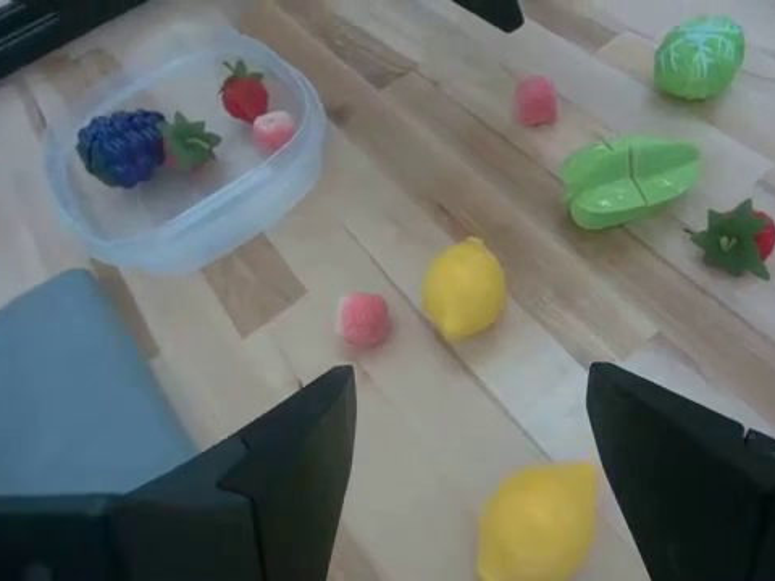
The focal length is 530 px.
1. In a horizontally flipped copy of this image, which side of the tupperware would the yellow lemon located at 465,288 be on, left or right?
Left.
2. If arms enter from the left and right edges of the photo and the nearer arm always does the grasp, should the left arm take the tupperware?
Yes.
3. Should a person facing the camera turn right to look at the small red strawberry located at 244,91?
Yes.
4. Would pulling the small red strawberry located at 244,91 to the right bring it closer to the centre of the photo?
Yes.
